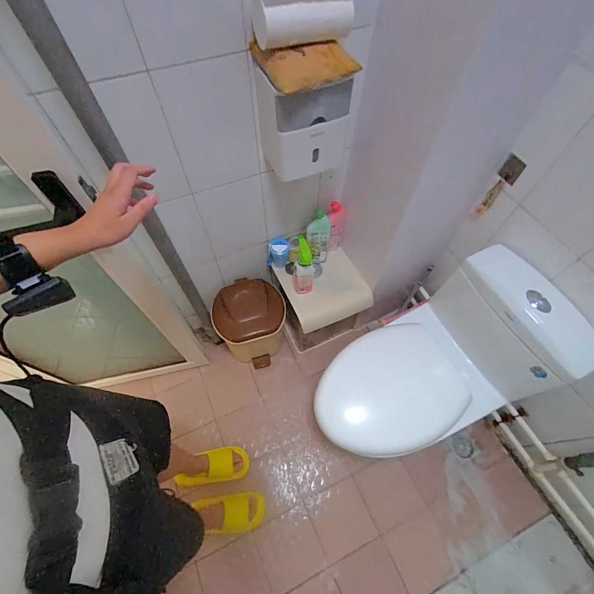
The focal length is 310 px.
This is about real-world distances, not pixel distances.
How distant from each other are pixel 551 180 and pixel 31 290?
1.10 metres

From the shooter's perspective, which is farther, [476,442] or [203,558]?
[476,442]

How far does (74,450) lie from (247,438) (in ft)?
3.38

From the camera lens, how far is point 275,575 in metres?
1.03

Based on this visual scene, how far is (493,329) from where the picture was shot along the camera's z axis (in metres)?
1.05

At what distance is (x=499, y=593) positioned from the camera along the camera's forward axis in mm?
1017

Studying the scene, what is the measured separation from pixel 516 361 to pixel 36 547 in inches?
45.25

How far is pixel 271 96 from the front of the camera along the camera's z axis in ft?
2.12

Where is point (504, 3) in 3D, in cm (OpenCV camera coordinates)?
(36.8, -52.2, 55.8)

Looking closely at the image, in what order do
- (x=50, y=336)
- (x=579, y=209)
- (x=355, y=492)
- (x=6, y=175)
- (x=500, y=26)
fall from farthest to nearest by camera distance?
(x=50, y=336)
(x=355, y=492)
(x=579, y=209)
(x=500, y=26)
(x=6, y=175)

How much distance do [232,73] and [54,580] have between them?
0.79 meters

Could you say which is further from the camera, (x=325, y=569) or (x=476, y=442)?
(x=476, y=442)

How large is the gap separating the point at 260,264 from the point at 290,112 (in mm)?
602

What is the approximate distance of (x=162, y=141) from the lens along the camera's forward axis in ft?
2.41

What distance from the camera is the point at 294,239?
117.7 cm

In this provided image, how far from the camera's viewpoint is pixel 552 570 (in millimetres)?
1040

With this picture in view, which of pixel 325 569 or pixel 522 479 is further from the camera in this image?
pixel 522 479

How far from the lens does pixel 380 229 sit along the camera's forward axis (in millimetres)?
1178

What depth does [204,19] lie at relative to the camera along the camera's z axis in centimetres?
55.5

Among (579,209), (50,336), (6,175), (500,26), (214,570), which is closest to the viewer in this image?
(6,175)

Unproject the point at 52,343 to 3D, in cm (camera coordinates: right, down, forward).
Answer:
(-103.2, 19.8, 132.3)

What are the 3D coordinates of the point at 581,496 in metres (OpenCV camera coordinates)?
(0.892, 0.625, 0.986)

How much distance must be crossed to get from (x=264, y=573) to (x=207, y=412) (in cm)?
56.9
